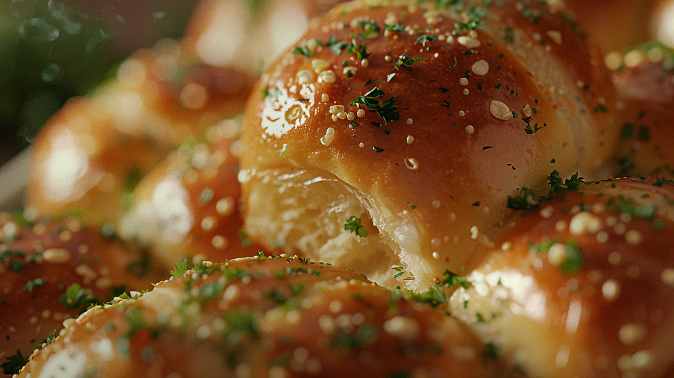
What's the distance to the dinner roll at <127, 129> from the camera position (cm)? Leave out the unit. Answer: 18.6
